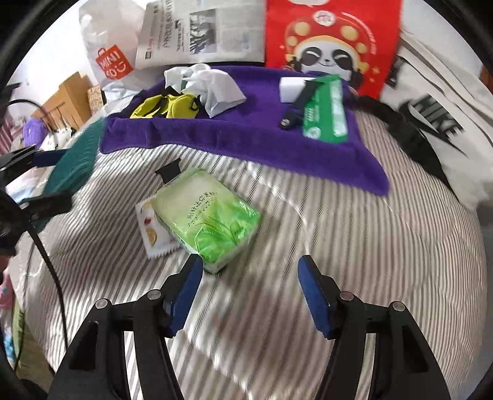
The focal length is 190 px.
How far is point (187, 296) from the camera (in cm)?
8.4
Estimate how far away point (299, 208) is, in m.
0.164
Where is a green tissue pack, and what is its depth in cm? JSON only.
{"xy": [209, 222], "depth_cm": 12.8}
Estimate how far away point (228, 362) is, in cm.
10.0
